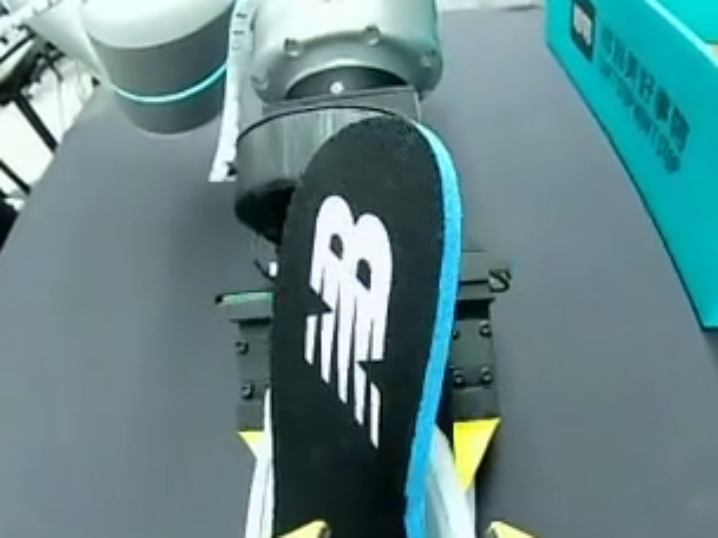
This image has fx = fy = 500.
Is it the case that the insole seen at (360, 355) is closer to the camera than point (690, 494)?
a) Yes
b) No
a

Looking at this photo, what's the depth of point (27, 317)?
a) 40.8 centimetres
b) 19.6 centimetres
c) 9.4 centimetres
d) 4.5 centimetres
a

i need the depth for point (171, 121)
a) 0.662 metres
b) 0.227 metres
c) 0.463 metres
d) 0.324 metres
d

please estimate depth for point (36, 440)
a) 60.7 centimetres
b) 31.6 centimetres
b

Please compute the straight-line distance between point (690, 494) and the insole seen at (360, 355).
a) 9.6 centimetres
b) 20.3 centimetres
b

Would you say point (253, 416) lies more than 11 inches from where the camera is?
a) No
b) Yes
a

